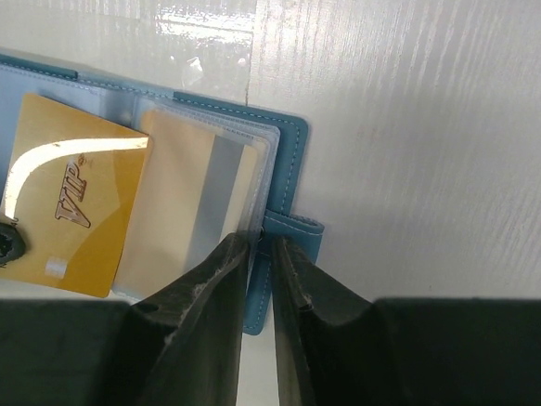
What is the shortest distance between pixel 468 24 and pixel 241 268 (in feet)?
0.38

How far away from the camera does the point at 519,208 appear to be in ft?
0.46

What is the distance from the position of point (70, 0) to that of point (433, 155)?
0.530ft

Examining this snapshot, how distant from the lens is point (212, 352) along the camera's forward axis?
63 millimetres

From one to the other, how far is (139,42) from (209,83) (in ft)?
0.11

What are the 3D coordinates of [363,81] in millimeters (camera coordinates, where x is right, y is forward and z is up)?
(35, 138, 46)

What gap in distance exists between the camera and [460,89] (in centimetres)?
13.3

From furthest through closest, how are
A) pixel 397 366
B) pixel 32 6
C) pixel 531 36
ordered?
pixel 32 6, pixel 531 36, pixel 397 366

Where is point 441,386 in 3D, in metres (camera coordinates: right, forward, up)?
(0.014, 0.029, -0.015)

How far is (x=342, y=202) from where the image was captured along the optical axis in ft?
0.50

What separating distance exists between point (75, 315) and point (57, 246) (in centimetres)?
15.3

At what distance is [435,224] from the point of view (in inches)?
5.82

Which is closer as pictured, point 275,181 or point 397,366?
point 397,366

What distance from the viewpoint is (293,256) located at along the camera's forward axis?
0.371 feet

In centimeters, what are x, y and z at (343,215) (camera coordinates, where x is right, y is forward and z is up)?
(3.1, 15.4, -0.5)

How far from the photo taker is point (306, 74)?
0.14 meters

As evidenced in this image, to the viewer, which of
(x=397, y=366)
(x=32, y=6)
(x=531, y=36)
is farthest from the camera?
(x=32, y=6)

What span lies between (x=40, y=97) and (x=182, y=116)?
2.43 inches

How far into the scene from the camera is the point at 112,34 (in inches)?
5.88

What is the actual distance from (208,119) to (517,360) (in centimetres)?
13.1

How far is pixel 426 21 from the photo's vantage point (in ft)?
0.42

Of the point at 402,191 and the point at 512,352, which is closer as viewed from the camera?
the point at 512,352

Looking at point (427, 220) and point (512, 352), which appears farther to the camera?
point (427, 220)
